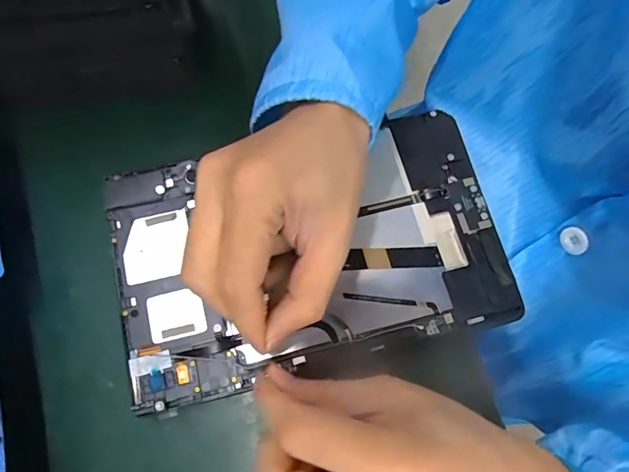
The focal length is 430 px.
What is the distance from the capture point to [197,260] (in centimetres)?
20.1

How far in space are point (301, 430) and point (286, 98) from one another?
16.8cm

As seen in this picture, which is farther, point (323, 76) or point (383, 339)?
point (383, 339)

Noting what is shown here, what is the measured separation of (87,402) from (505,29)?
0.362 meters

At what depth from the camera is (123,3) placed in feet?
0.874

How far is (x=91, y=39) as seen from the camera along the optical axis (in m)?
0.282

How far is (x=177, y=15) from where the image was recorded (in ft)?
0.930

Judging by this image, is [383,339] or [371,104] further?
[383,339]

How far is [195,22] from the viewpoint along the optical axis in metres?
0.293

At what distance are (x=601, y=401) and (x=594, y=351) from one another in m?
0.058

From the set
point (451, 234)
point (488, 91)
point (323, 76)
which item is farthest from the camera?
point (488, 91)

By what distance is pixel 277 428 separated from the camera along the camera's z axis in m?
0.184

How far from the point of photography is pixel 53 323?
0.920ft

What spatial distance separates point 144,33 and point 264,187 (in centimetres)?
17.6

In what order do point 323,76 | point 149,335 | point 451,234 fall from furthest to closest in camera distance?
point 451,234, point 149,335, point 323,76

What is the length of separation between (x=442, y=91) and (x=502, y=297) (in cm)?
17.5

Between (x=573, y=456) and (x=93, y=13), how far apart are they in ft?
1.244

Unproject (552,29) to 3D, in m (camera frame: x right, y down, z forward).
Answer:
(0.150, -0.130, 0.272)

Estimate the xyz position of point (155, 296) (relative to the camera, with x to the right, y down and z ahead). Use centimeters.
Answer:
(-9.8, 3.7, 26.5)

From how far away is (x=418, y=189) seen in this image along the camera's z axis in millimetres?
295

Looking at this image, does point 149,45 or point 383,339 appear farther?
point 149,45

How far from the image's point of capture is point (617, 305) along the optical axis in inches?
11.19

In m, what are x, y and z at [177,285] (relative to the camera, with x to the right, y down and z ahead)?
(-0.085, 0.031, 0.269)
